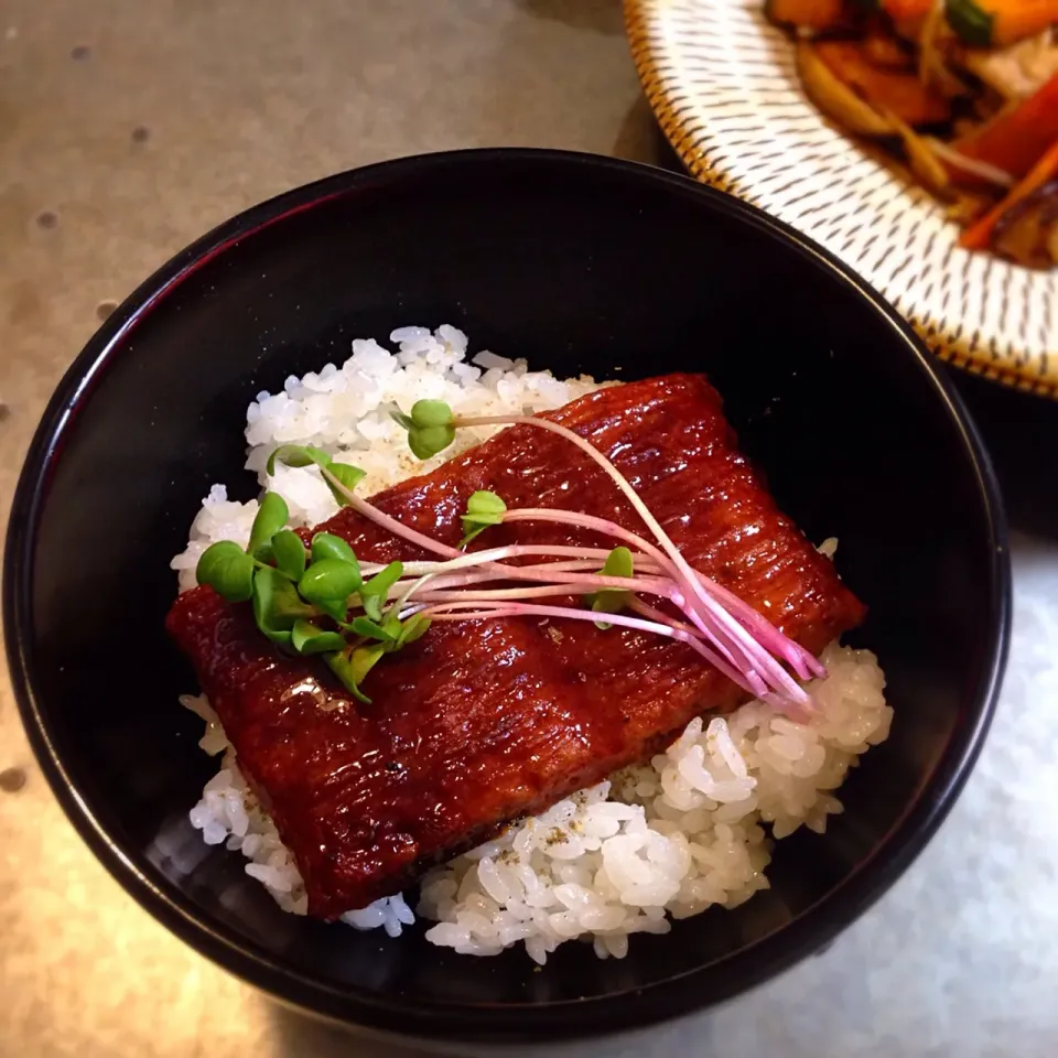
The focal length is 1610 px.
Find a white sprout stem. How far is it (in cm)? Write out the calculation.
Location: (686, 574)
Edge pixels: (322, 468), (805, 693)
Span in pixels = sqrt((805 - 322)^2 + (693 - 468)^2) = 533 px
Real span ≈ 7.5 cm
Depth = focal length * real span / span in pixels = 1610 * 7.5 / 533 = 22.7 cm
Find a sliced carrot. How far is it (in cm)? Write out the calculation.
Location: (884, 84)
Edge pixels: (816, 45), (946, 120)
Span in pixels = sqrt((946 - 816)^2 + (120 - 45)^2) = 150 px
Real span ≈ 2.8 cm
Depth = focal length * real span / span in pixels = 1610 * 2.8 / 150 = 30.1 cm
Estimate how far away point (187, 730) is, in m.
0.241
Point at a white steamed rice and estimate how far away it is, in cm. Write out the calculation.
Location: (596, 828)
Edge pixels: (255, 403), (723, 905)
Span in pixels = sqrt((723 - 255)^2 + (905 - 403)^2) = 686 px
Real span ≈ 9.8 cm
Depth = focal length * real span / span in pixels = 1610 * 9.8 / 686 = 23.0 cm
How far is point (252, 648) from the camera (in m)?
0.226
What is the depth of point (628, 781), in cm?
23.8
